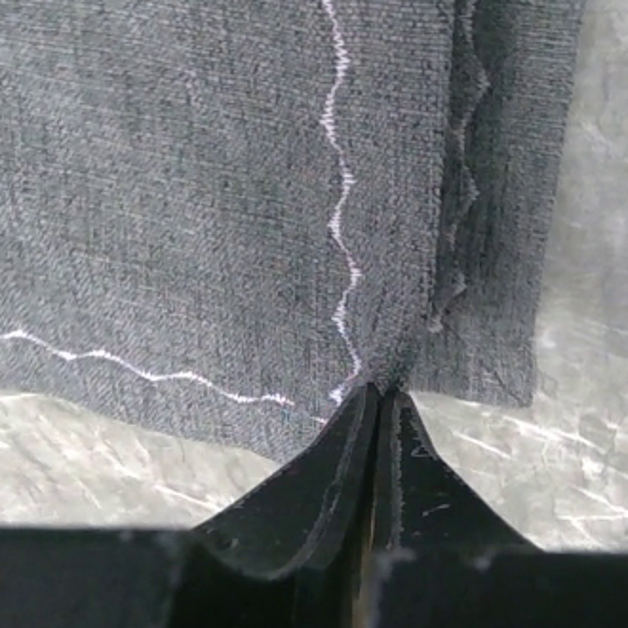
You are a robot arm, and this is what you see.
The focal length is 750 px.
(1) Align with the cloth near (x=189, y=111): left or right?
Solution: left
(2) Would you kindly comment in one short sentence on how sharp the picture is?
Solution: The picture is somewhat soft and low in resolution, though the main details are still visible.
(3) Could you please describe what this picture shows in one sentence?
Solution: A black gripper is at the edge of a folded grey cloth with wavy pale stitching, which lies on a light grey, streaky surface.
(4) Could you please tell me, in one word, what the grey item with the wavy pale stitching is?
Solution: Cloth
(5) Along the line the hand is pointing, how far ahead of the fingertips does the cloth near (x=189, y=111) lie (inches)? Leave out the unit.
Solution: 2.0
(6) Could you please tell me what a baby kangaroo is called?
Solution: A joey
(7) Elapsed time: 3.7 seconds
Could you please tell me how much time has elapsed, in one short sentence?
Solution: The elapsed time is 3.7 seconds.
